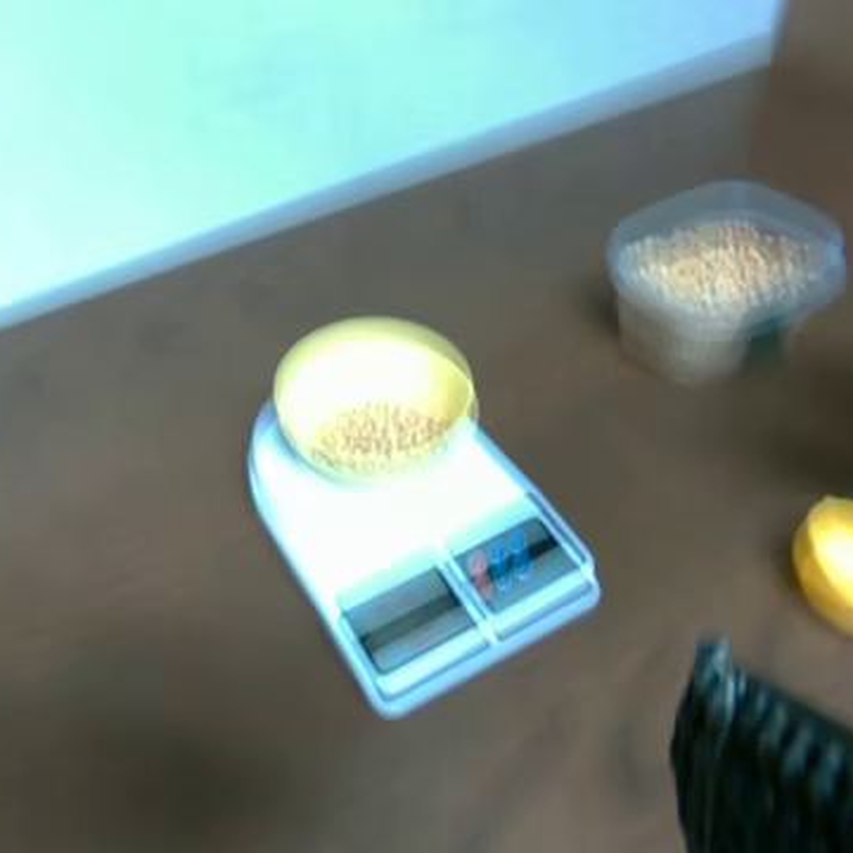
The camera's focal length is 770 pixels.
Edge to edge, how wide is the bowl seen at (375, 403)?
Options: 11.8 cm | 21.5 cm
11.8 cm
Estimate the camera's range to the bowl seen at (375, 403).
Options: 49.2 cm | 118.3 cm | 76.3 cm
49.2 cm
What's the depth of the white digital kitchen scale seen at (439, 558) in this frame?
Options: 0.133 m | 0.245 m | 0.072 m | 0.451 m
0.451 m
